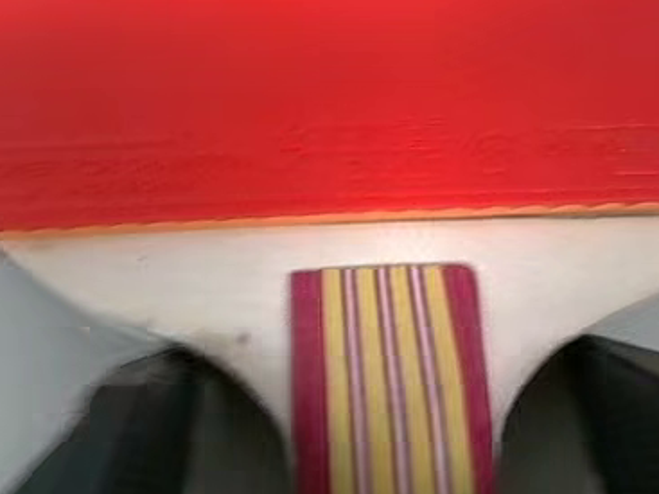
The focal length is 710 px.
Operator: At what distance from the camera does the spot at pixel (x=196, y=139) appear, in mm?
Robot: Roughly 99 mm.
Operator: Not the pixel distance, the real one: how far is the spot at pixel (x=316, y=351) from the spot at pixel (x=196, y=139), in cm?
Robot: Roughly 3.4 cm.
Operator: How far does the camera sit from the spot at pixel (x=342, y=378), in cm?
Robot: Roughly 8.5 cm.
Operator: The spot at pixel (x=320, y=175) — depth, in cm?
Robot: Roughly 9.8 cm.
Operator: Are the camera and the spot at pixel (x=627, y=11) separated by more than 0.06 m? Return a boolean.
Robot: True
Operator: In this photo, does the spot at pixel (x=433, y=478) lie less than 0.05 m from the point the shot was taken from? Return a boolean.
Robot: False
